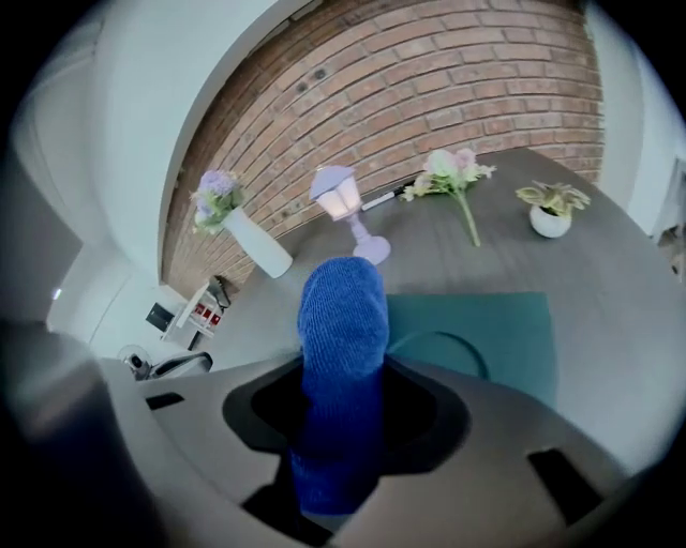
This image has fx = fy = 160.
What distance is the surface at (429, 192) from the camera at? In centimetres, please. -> 35.6 centimetres
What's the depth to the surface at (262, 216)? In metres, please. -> 0.760 metres
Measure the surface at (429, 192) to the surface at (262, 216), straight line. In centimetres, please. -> 76.8 centimetres
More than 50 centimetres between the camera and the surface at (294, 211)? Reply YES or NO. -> YES
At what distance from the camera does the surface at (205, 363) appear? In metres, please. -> 0.157 metres
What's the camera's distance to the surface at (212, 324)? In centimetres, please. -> 188.9 centimetres
